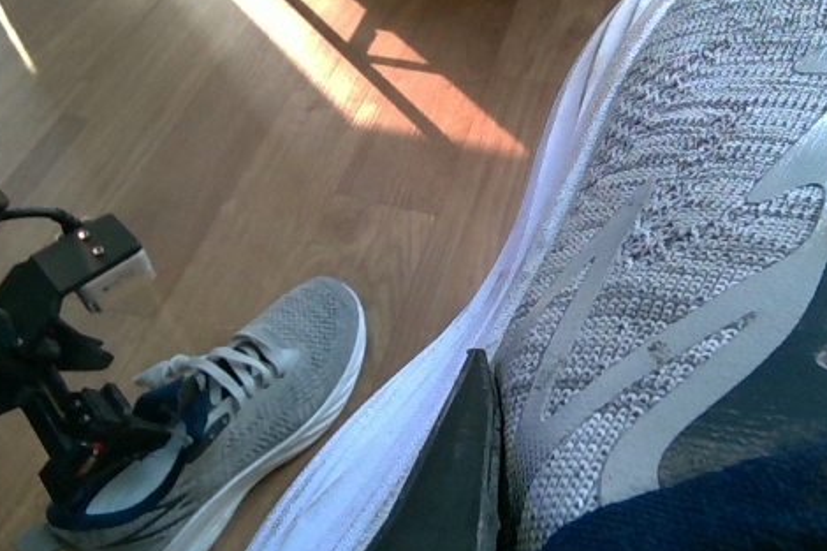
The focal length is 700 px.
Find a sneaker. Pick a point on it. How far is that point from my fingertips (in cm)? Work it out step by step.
Where the fingertips would meet: at (507, 371), depth: about 10.0 cm
Sneaker: at (250, 404), depth: about 50.2 cm
Ahead = object depth - fingertip depth = 50.2 - 10.0 = 40.2 cm
Right of the fingertips: about -15.3 cm
Down from the fingertips: about 11.4 cm
Distance = sqrt(ahead^2 + right^2 + down^2) = sqrt(40.2^2 + (-15.3)^2 + 11.4^2) = 44.5 cm
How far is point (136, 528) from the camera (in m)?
0.452
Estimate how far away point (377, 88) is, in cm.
79.5
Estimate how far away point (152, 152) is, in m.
0.757
